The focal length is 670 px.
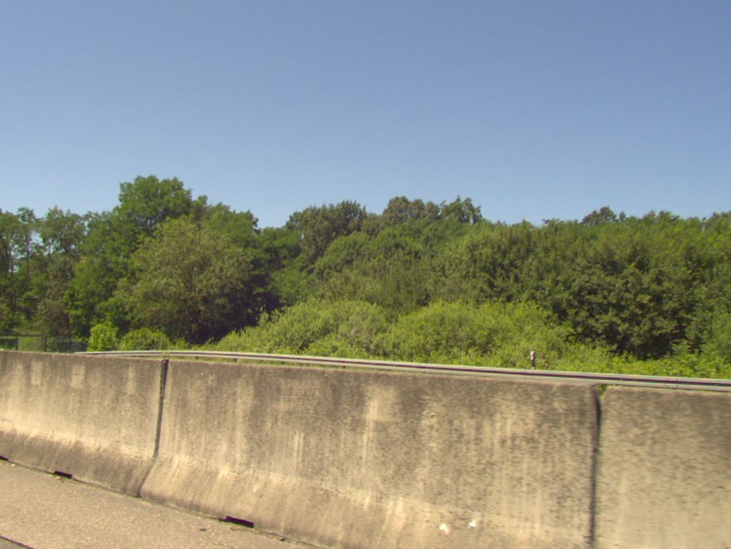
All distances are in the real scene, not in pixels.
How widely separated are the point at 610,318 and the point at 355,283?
2105 cm

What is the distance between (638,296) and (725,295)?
3.79 meters

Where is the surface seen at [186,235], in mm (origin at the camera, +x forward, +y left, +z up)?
(62613, 17031, 3616)

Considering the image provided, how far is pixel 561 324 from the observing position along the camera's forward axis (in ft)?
131

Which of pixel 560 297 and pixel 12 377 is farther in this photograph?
pixel 560 297

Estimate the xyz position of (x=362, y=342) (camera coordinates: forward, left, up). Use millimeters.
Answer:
(33497, 249, -3311)

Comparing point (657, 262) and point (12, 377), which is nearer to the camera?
point (12, 377)

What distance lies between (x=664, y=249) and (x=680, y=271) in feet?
7.02

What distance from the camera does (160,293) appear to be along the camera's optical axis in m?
55.0

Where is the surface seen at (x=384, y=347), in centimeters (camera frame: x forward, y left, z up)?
(3251, -82, -339)

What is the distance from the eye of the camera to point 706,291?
36546mm

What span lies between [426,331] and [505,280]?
9.85m

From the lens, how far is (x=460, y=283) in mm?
46481

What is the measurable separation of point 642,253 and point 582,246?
319cm

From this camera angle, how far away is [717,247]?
39301 mm

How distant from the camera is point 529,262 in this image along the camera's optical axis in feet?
138

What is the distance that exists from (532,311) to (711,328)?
26.7 feet

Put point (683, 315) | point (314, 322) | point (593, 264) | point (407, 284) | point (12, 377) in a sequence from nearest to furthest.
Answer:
point (12, 377), point (314, 322), point (683, 315), point (593, 264), point (407, 284)

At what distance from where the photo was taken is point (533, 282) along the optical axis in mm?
41007

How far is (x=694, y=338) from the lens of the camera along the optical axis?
3689 cm

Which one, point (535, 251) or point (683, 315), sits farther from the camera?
point (535, 251)

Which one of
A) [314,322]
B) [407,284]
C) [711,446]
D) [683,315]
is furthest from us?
[407,284]

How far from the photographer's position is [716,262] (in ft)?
126
